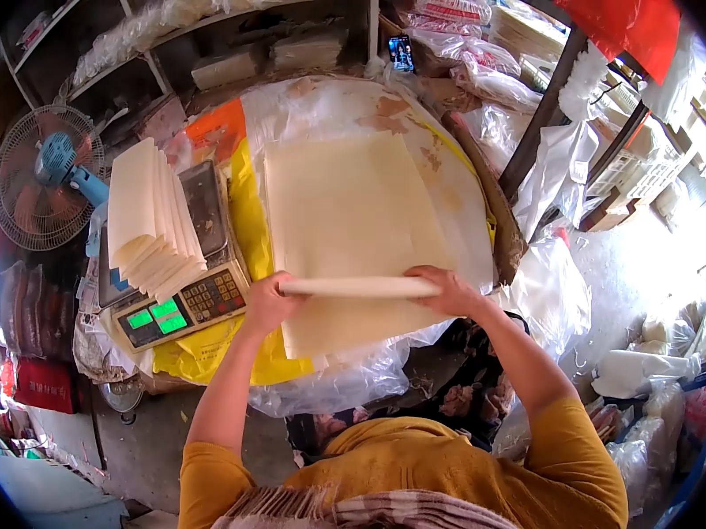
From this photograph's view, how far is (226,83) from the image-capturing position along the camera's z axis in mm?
822

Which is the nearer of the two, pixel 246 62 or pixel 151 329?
pixel 151 329

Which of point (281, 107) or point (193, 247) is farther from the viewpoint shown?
point (281, 107)

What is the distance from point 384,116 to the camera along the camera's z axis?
0.673 metres

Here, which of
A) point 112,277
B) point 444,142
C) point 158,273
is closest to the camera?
point 158,273

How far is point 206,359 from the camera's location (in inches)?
16.80

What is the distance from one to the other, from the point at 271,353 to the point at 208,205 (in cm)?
30.2

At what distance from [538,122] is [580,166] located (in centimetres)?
10.8

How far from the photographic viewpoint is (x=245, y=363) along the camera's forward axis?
345 mm

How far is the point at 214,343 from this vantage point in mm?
443

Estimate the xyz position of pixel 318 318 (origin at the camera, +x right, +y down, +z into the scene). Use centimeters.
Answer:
(-5.7, 9.1, 44.7)

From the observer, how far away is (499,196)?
19.08 inches

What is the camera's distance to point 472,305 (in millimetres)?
375

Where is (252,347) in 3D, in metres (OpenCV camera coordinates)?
(-0.143, 0.119, 0.357)

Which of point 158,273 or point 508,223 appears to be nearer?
point 158,273

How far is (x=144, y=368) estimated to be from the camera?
1.457ft

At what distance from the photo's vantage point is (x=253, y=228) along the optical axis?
0.512 meters

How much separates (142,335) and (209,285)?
0.205 metres

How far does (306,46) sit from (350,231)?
0.830m

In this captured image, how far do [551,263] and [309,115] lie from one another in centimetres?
84.8

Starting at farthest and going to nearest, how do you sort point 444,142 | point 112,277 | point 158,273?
1. point 444,142
2. point 112,277
3. point 158,273

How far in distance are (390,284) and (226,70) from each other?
99.2 cm

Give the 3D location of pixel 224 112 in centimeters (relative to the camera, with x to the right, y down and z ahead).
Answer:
(-40.7, -48.1, 69.6)
